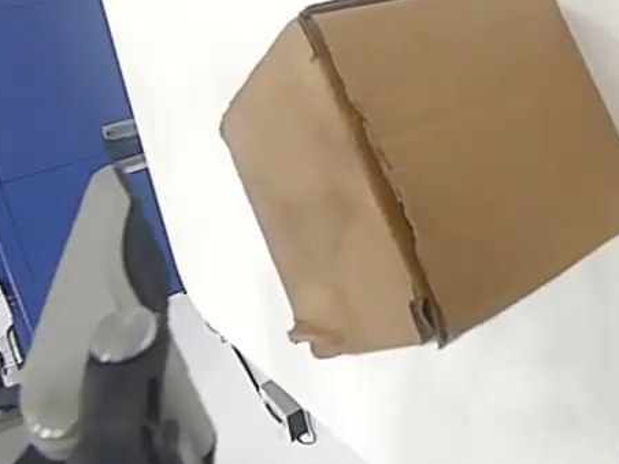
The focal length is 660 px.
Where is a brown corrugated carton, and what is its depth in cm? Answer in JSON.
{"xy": [430, 156], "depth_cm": 15.6}
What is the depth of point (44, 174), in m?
1.13
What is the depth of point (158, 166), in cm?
56.5
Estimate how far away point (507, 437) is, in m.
0.28
